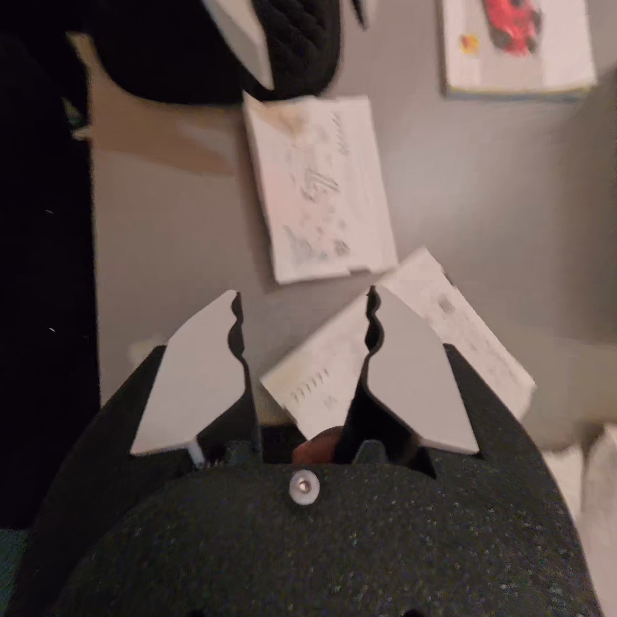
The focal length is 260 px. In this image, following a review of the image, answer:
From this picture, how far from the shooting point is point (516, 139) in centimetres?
22.4

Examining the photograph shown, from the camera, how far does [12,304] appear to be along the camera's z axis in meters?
0.182

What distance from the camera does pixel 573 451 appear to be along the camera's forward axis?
0.224m

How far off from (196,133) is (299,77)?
89 millimetres

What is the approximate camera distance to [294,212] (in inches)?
7.74

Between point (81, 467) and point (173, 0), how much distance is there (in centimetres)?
28.8

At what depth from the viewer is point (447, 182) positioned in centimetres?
21.8

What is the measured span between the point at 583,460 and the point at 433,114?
0.325 meters

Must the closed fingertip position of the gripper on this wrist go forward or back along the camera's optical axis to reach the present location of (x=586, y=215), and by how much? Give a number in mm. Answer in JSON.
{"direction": "forward", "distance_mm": 85}

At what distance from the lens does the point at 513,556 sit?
0.041 metres

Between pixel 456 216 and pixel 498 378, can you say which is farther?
pixel 456 216

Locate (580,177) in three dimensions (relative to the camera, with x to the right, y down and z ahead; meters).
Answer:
(0.240, -0.116, 0.229)

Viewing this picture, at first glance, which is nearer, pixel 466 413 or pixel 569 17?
pixel 466 413

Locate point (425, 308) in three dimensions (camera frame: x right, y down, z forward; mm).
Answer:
(97, 0, 213)

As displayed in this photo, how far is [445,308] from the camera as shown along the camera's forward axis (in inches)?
8.13

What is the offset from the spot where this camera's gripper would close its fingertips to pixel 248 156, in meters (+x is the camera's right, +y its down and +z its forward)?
(-0.046, -0.110, 0.060)

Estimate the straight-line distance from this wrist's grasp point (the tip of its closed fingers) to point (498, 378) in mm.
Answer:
165

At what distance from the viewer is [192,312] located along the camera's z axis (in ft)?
0.652

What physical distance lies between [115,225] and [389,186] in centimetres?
21.7

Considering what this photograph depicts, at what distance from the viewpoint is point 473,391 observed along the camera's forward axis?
2.86 inches

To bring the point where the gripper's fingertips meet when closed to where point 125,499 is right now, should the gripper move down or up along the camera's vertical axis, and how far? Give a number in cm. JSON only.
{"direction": "down", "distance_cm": 4.8}

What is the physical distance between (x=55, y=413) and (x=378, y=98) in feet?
1.171

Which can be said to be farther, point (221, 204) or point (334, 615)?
point (221, 204)

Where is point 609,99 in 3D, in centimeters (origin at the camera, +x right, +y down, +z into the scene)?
(27.0, -18.8, 23.2)

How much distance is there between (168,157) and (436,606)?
0.260m

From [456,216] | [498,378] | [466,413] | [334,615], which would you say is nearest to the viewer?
[334,615]

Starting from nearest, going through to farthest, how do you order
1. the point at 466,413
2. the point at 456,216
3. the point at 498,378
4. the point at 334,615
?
the point at 334,615 → the point at 466,413 → the point at 498,378 → the point at 456,216
